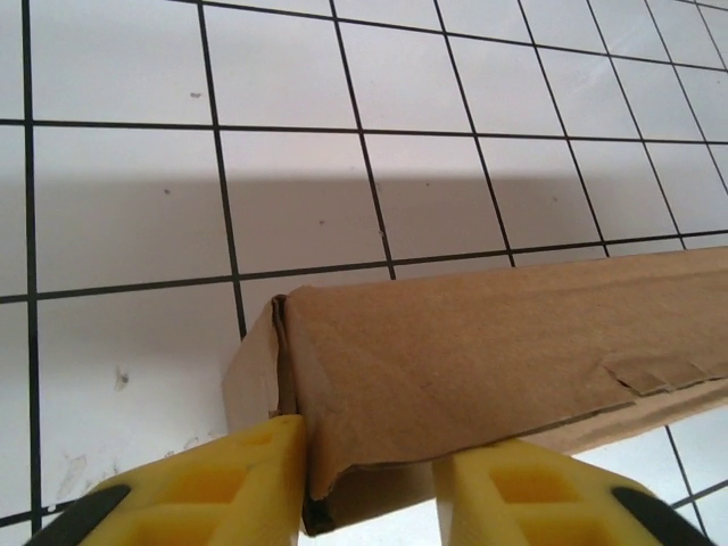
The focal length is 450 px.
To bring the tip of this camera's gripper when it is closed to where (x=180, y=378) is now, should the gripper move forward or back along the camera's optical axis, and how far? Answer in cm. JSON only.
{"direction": "forward", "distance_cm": 14.1}

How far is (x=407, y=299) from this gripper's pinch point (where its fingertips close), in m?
0.033

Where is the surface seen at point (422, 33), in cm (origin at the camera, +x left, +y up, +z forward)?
(-5.1, 20.2, 37.3)

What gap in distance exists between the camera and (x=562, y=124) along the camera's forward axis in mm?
401

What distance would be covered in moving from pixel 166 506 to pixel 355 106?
1.013 feet

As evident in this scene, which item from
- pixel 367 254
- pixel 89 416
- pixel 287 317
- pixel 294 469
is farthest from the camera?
pixel 367 254

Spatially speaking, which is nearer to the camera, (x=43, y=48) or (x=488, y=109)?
(x=43, y=48)

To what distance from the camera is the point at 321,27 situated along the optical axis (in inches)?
13.31

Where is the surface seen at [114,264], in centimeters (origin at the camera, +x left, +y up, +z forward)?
(13.3, 0.6, 24.0)

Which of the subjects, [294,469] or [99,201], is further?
[99,201]

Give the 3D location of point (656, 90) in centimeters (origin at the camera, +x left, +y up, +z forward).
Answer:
(-31.2, 19.5, 47.0)

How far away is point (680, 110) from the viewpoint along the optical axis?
1.556ft

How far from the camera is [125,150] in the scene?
26.0cm

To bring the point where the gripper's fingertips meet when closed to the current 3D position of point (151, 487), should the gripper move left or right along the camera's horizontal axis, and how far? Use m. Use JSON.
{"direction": "left", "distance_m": 0.032}

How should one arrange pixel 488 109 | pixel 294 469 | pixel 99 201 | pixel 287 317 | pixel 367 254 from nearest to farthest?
pixel 294 469, pixel 287 317, pixel 99 201, pixel 367 254, pixel 488 109

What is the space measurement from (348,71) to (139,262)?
0.669 feet

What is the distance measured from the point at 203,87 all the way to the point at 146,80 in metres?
0.034

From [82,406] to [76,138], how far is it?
5.84 inches

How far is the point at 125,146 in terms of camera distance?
10.26 inches

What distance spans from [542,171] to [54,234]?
34.8 centimetres

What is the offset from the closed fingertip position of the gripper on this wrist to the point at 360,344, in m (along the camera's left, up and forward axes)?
(0.002, 0.020, 0.000)

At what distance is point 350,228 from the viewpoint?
11.64 inches

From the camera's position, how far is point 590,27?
1.515 feet

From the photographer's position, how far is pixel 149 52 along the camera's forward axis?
283mm

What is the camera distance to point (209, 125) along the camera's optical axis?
28.3 cm

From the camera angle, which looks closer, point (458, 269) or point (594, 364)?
point (594, 364)

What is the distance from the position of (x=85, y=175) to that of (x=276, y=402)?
0.704ft
